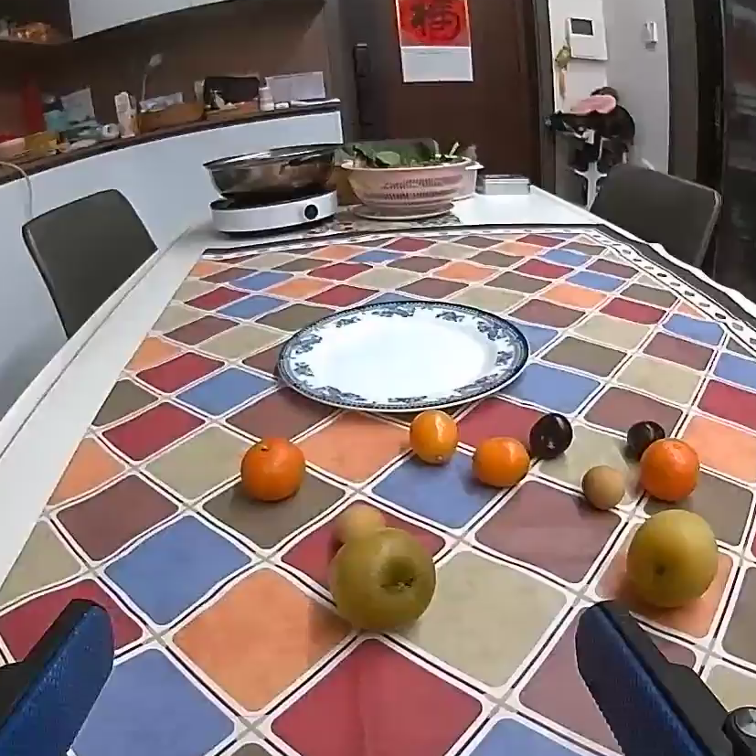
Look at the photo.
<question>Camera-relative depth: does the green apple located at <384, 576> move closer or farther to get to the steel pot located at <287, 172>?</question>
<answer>farther</answer>
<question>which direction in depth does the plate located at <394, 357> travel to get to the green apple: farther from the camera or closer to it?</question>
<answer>closer</answer>
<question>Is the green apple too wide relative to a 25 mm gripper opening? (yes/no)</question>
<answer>yes</answer>
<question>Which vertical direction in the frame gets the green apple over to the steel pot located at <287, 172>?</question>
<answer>up</answer>
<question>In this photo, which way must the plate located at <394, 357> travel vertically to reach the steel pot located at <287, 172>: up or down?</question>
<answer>up</answer>
